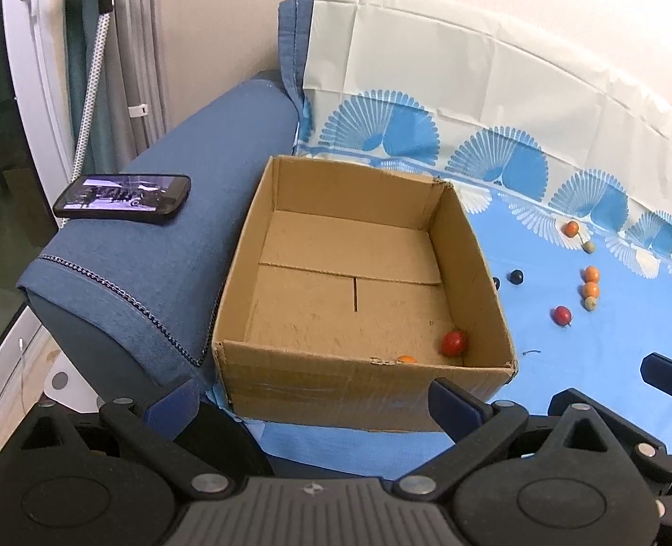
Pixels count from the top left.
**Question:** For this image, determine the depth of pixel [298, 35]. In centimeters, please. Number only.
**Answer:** 63.8

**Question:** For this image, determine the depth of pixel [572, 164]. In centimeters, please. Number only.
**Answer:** 69.7

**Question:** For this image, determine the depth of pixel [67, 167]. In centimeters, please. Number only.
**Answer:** 81.1

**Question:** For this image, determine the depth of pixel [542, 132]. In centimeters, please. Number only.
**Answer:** 67.4

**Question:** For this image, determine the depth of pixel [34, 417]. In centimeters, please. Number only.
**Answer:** 6.4

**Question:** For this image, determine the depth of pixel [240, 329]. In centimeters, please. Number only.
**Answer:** 36.9

